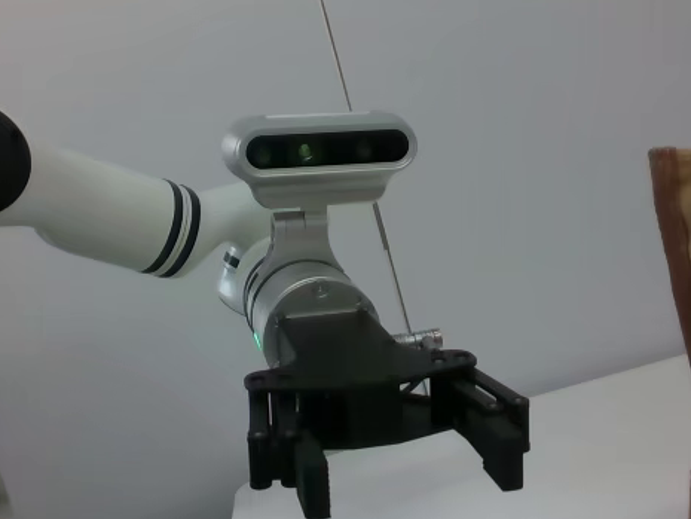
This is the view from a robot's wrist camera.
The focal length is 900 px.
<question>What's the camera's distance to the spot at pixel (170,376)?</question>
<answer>82.7 cm</answer>
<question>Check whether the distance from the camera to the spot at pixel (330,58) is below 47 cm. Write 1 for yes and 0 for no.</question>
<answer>0</answer>
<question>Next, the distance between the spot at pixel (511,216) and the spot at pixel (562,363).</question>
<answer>14.9 cm</answer>
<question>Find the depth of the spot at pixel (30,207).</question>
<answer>47.5 cm</answer>
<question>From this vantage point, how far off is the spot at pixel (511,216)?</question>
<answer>84.7 cm</answer>
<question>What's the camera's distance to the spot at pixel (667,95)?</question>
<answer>84.8 cm</answer>
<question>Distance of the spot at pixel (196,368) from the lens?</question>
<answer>82.8 cm</answer>
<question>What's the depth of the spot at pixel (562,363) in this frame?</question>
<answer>86.3 cm</answer>
